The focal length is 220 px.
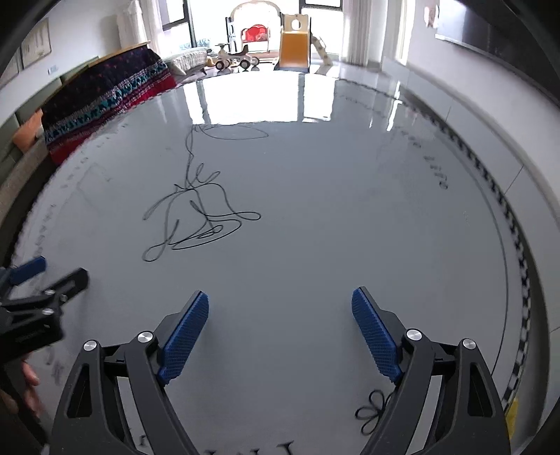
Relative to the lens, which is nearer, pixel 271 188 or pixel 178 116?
pixel 271 188

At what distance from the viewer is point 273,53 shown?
2121 millimetres

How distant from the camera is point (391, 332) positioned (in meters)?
0.072

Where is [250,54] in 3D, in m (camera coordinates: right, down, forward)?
(-0.399, -2.418, 2.089)

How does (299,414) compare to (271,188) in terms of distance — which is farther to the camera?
(271,188)

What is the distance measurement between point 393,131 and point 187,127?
0.278 metres

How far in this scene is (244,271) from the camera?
0.130 meters

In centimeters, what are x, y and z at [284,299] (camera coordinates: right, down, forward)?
(0.3, 3.6, 12.0)

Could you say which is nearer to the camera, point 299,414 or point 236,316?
point 299,414

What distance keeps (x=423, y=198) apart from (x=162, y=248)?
225 millimetres

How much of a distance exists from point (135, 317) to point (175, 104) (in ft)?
1.257

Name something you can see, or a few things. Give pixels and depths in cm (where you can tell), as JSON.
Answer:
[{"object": "yellow toy slide", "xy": [296, 46]}, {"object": "ride-on toy", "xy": [235, 58], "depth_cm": 194.9}]

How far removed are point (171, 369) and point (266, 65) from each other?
3068mm

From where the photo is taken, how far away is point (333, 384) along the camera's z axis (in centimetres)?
9.1

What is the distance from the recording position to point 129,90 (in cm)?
93.2

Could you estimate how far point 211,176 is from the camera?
0.182 m

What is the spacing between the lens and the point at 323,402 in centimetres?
8.5

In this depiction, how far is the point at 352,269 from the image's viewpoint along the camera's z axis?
130mm
